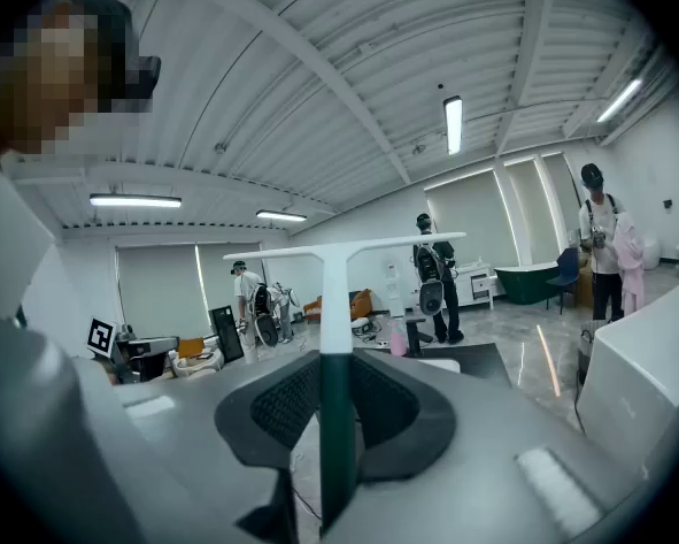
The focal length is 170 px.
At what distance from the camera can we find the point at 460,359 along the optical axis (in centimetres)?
66.2

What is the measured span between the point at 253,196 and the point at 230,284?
242.5 centimetres

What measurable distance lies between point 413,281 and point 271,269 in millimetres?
3640

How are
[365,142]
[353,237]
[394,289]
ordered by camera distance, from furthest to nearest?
[353,237] > [394,289] > [365,142]

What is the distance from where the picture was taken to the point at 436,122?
165.4cm

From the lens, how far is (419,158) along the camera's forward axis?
8.302ft

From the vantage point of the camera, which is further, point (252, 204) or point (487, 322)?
point (252, 204)

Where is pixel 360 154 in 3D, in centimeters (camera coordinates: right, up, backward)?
(31.2, 172.8, -224.5)

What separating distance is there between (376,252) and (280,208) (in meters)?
2.411

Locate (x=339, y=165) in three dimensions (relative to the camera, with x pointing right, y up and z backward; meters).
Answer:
(0.005, 1.662, -2.425)

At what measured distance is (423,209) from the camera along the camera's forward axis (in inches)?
129.19

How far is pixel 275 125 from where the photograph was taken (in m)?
1.384

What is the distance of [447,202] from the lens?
9.997ft

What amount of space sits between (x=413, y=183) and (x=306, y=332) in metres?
3.979

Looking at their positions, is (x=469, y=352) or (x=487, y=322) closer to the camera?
(x=469, y=352)

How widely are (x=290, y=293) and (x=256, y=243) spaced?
1889 millimetres

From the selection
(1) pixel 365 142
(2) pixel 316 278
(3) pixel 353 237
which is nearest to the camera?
(1) pixel 365 142

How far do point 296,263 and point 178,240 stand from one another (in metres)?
3.238

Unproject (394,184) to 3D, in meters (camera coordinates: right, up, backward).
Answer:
(1.155, 1.808, -3.275)

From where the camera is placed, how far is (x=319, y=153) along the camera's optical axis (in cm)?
205.4

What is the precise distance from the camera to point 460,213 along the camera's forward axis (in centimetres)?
295.6

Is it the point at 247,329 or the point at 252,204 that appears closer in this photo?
the point at 247,329

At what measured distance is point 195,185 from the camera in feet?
5.450
